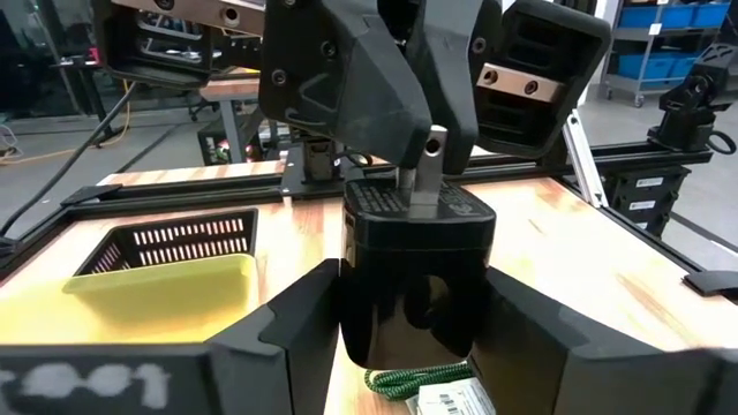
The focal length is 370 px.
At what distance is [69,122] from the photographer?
4629 mm

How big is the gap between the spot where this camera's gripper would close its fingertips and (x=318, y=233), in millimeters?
384

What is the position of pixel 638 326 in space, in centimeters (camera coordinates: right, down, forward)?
(22.9, 9.9, 31.6)

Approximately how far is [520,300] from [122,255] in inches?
17.55

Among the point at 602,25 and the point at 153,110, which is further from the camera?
the point at 153,110

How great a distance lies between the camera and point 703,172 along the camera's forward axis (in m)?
2.65

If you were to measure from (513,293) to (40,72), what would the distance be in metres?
6.05

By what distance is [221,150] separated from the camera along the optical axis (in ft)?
8.15

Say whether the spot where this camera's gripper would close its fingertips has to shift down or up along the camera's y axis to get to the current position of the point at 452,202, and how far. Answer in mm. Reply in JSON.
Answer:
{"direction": "up", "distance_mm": 21}

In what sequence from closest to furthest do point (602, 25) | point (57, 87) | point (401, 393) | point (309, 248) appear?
point (602, 25) → point (401, 393) → point (309, 248) → point (57, 87)

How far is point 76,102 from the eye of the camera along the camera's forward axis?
14.917 ft

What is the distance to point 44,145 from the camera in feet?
13.27

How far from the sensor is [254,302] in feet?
1.03

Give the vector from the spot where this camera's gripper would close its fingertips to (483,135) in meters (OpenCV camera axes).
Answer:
(0.041, -0.053, 0.060)

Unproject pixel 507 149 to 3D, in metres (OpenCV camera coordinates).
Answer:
(0.063, -0.029, 0.173)

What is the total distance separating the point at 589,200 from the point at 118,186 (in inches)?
28.58

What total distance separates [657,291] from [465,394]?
0.837 ft

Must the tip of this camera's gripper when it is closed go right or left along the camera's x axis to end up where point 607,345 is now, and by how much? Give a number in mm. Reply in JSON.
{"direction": "right", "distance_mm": 28}

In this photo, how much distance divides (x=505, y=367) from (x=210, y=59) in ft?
0.47

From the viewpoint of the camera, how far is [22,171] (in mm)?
3323

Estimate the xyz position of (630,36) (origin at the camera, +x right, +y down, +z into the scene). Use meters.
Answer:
(2.909, -1.964, 4.151)

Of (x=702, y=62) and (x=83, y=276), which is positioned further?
(x=702, y=62)

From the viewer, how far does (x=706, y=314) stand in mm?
327

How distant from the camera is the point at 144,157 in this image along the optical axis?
3522 millimetres

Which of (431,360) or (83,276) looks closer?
(431,360)

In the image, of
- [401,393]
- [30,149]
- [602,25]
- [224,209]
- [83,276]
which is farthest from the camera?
[30,149]

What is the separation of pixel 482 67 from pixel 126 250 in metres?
0.42
